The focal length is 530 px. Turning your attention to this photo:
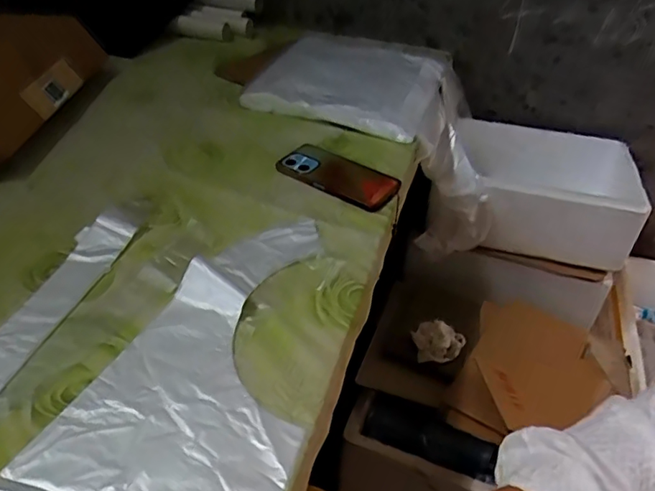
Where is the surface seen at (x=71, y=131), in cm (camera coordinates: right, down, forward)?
(-37.0, -16.5, 76.9)

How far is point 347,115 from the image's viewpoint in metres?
0.809

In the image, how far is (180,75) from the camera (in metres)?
0.928

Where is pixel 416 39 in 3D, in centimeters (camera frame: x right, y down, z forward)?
(17.7, -40.8, 105.6)

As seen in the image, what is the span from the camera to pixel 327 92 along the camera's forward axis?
0.836 meters

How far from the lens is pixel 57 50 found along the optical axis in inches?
30.95

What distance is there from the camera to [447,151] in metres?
0.931

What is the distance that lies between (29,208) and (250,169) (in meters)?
0.274

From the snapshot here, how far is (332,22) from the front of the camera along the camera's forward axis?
3.558ft

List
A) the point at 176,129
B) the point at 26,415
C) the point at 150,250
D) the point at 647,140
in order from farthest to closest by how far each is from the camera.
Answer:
the point at 647,140 → the point at 176,129 → the point at 150,250 → the point at 26,415

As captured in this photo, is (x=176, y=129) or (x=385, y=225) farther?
(x=176, y=129)

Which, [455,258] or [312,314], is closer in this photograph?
[312,314]

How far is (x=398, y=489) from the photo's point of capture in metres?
0.817

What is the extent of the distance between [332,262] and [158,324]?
0.193m

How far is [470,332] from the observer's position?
3.098 feet

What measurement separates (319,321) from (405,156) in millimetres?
348

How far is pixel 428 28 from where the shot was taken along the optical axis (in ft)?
3.555

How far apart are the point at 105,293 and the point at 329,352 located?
0.240 m

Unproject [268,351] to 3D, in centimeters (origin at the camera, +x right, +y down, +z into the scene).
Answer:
(-5.5, 9.9, 49.8)

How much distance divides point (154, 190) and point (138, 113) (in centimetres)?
20.9

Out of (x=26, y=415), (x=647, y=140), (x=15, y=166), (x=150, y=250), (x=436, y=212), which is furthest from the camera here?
(x=647, y=140)

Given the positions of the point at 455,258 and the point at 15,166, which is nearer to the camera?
the point at 15,166

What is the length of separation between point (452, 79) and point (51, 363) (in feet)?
2.782
